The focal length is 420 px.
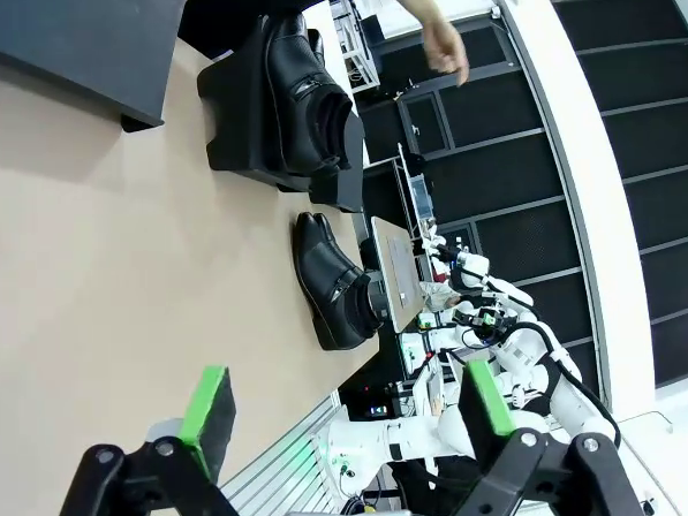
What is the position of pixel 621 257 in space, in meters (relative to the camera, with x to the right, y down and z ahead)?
(3.131, -0.006, 3.992)

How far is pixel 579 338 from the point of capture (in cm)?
438.2

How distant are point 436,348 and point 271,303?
175.2cm

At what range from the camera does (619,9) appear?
12.400 ft

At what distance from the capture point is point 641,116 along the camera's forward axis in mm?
3825

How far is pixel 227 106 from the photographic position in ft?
1.79

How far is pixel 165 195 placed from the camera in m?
0.45

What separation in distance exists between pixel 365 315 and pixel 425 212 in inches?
170.55

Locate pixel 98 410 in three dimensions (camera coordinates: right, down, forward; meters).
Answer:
(-0.207, 0.128, 0.293)

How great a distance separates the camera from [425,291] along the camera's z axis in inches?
126.94

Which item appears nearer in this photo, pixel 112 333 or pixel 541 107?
pixel 112 333

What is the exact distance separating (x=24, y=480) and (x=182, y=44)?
57.6cm

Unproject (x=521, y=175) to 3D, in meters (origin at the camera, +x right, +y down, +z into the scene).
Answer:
(2.131, -0.992, 4.652)

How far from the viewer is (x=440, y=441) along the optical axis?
90.7 cm

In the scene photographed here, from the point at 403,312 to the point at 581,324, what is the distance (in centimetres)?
331.2

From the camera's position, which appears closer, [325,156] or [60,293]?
[60,293]

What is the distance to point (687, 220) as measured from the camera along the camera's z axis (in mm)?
3675

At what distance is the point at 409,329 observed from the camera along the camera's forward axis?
253.3 cm

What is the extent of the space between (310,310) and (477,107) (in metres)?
4.84

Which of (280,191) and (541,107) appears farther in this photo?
(541,107)

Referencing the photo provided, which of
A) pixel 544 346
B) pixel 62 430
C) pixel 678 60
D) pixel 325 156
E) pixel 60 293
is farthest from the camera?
pixel 678 60

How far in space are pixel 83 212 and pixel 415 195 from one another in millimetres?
4818

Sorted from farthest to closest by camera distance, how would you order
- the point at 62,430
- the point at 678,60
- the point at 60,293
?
the point at 678,60 > the point at 60,293 > the point at 62,430
